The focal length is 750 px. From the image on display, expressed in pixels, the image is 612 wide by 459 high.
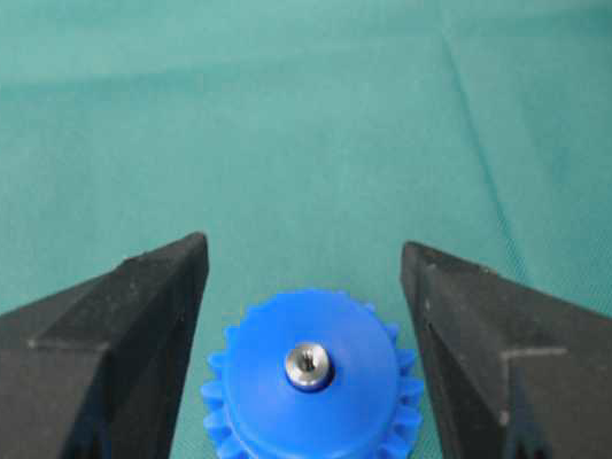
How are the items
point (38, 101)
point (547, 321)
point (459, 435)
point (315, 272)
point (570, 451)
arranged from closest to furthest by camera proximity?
point (570, 451) → point (547, 321) → point (459, 435) → point (315, 272) → point (38, 101)

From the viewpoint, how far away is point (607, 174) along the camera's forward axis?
0.951 ft

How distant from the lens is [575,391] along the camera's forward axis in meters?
0.085

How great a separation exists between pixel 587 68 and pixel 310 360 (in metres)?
0.196

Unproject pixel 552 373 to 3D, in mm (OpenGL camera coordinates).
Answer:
(30, -17, -90)

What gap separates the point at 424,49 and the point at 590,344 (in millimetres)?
249

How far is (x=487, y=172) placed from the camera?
0.292m

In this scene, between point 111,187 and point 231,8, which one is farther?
point 231,8

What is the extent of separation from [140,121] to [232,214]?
62 mm

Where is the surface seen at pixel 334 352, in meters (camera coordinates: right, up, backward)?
(0.008, -0.034, -0.208)

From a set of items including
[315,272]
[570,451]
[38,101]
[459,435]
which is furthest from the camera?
[38,101]

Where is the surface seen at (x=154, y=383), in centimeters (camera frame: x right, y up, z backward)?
(-2.5, -2.6, -12.5)

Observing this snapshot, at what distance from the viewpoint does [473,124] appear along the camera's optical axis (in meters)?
0.305

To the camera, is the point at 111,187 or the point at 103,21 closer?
the point at 111,187

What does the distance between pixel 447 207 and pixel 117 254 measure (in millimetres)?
125

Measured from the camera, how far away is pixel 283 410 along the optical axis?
0.655 ft

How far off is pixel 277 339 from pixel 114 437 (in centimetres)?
10.4

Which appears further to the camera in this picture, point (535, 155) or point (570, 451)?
point (535, 155)

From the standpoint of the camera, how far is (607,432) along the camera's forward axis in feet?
0.258

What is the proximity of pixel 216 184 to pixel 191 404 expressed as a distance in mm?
89

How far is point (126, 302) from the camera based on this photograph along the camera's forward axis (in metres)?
0.113

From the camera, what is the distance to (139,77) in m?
0.323

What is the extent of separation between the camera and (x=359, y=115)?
1.014 feet
